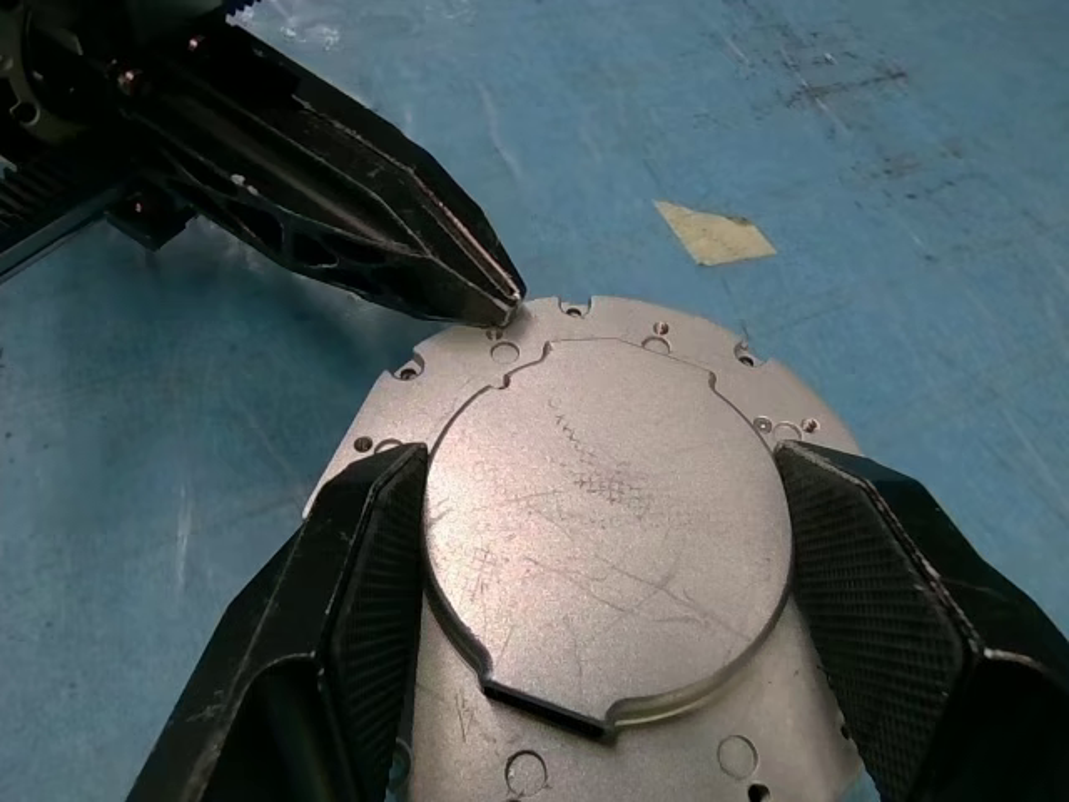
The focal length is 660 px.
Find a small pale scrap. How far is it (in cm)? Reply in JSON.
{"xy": [714, 238], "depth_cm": 18.8}
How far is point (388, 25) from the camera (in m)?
0.23
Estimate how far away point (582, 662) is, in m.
0.08
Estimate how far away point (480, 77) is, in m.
0.22
